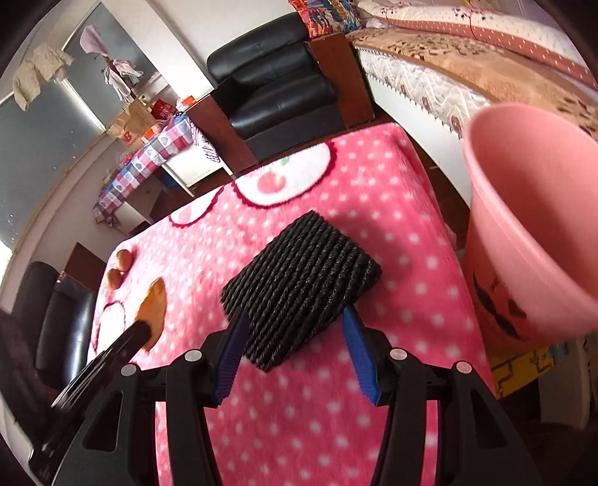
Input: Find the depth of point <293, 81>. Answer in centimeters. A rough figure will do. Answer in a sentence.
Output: Point <293, 81> is at a depth of 96cm.
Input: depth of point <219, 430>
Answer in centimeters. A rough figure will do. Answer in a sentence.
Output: The distance between the lens and point <219, 430> is 12cm.
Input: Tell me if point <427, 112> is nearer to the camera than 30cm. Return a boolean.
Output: false
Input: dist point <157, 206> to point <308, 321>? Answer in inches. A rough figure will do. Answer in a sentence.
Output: The estimated distance from point <308, 321> to point <157, 206> is 86in.
